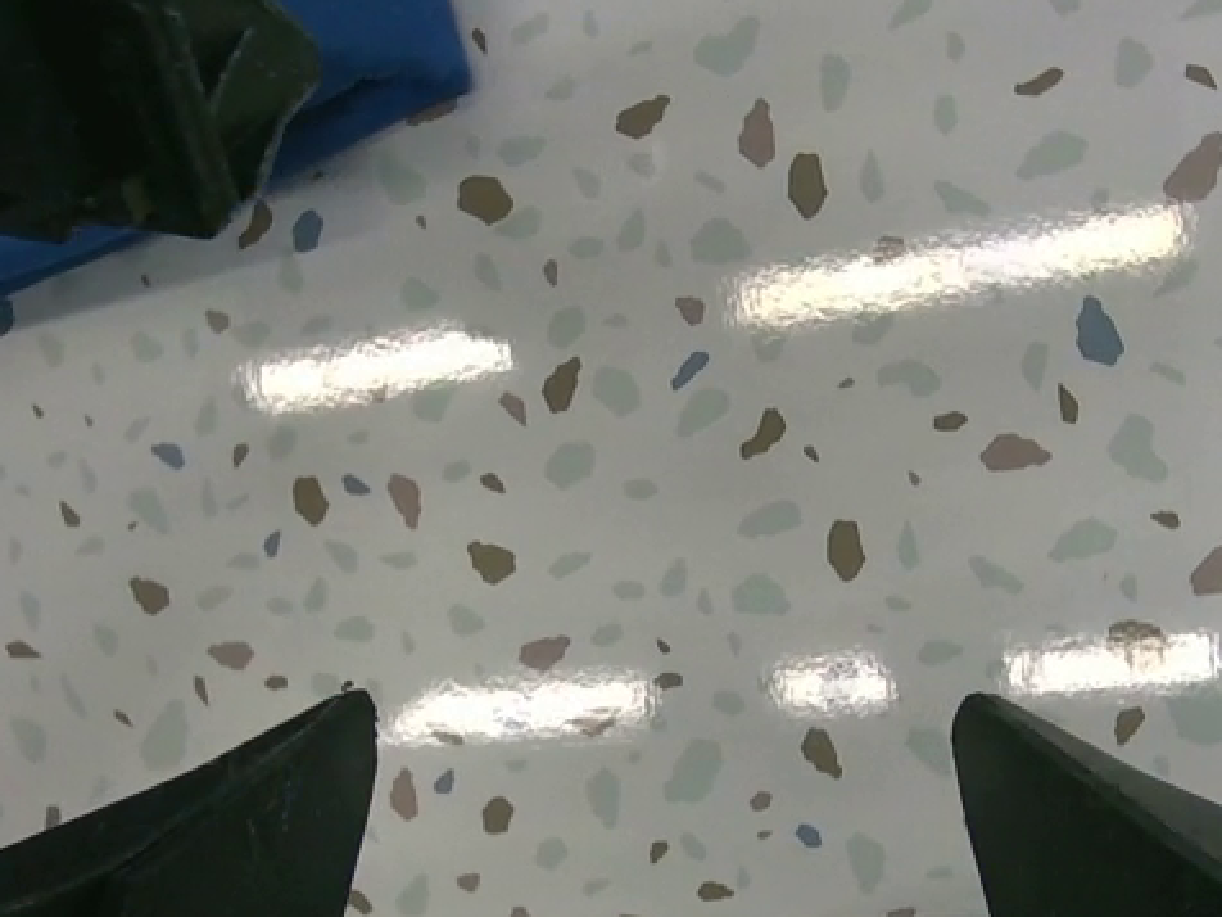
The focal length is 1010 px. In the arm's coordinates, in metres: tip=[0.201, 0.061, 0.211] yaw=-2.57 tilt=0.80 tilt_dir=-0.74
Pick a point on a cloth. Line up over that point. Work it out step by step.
Cloth: pixel (381, 24)
Going straight down, the gripper lands at: (820, 583)
Offset right in the image ≈ -0.136 m
Offset up in the image ≈ 0.178 m
Image right, in the arm's axes = (cos(yaw), sin(yaw)) = (cos(-2.57), sin(-2.57)) = (-0.841, -0.541)
Image up, in the arm's axes = (-sin(yaw), cos(yaw)) = (0.541, -0.841)
Move = offset right × image right + offset up × image up = -0.136 × (-0.841, -0.541) + 0.178 × (0.541, -0.841) = (0.211, -0.076) m
Goal = tip + move = (0.201, 0.061) + (0.211, -0.076) = (0.412, -0.015) m
Length of the move = √(0.211² + (-0.076)²) = 0.224 m
Lined up to begin with (within 0.02 m)? 0.224 ≥ 0.02, so no
